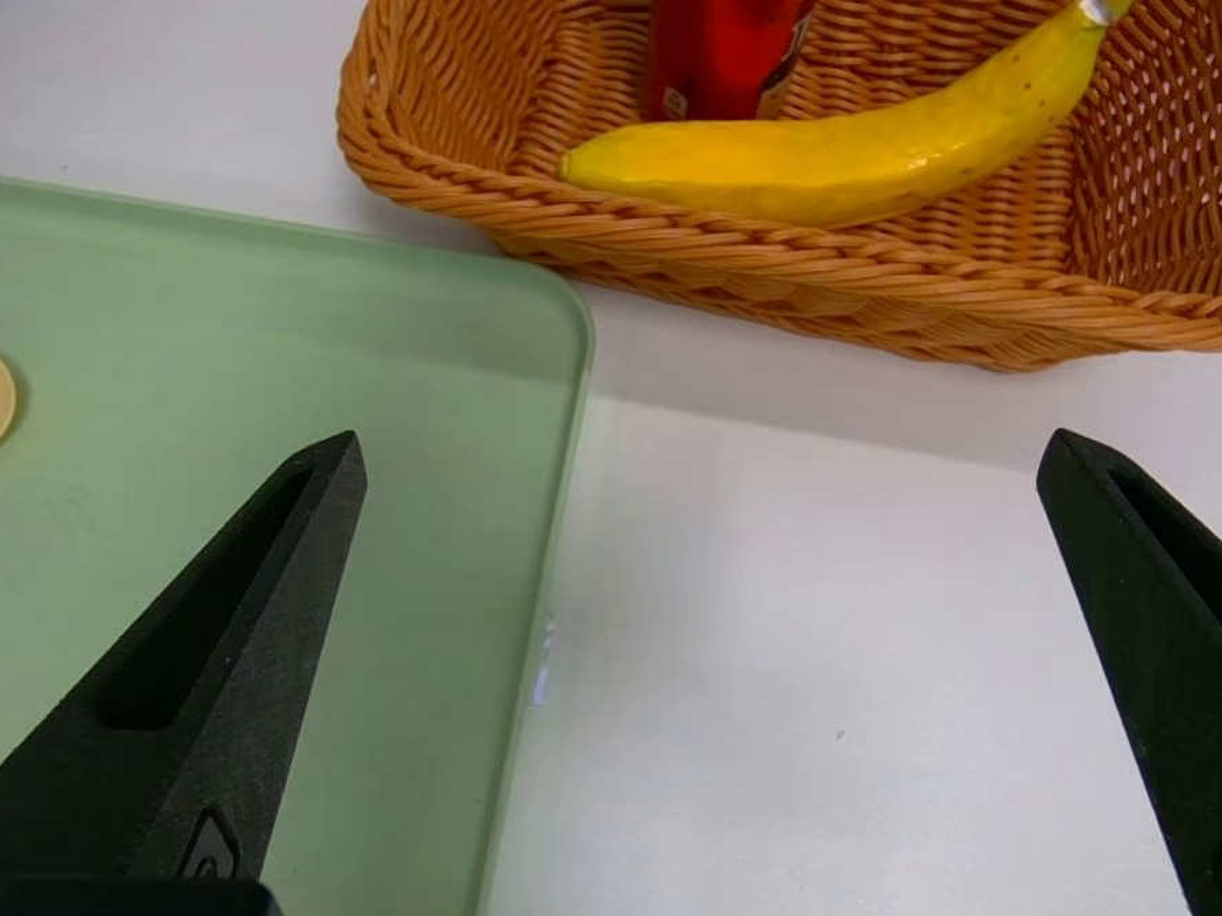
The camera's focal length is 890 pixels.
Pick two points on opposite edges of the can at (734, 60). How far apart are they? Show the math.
True size ~ 5.5 cm
Edge pixels: (648, 60), (796, 60)
Size in pixels = 796 - 648 = 148 px
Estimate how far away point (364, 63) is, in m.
0.27
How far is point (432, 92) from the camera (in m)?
0.30
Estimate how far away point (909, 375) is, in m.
0.34
